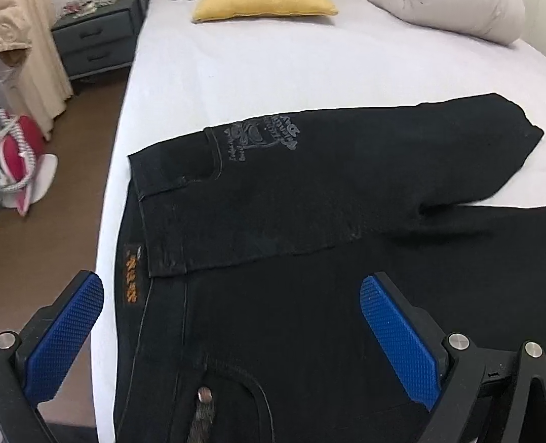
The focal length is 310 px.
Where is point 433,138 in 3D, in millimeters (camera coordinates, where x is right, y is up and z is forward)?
(256, 122, 435)

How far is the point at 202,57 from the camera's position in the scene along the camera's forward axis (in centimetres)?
60.3

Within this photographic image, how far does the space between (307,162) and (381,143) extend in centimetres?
11.3

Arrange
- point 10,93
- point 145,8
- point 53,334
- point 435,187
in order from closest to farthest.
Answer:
1. point 53,334
2. point 435,187
3. point 10,93
4. point 145,8

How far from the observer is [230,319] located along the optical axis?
264 millimetres

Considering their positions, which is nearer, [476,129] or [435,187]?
[435,187]

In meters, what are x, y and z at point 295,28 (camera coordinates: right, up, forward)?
(0.074, 0.519, 0.730)

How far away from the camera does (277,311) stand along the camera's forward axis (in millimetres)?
272

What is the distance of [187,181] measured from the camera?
361 mm

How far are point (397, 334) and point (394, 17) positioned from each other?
3.689 feet

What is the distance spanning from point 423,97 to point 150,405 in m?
0.63

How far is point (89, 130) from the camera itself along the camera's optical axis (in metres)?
1.30

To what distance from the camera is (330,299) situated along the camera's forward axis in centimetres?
28.1

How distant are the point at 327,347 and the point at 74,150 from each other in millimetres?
1426

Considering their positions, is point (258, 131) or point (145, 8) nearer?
point (258, 131)

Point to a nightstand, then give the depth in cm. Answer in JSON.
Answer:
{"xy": [94, 35], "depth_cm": 124.8}

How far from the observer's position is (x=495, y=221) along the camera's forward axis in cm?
34.1

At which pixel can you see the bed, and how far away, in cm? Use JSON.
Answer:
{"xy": [242, 71], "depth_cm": 56.0}

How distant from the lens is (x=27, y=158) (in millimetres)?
925

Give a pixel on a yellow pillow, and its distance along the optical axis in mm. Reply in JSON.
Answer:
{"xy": [263, 2], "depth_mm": 742}
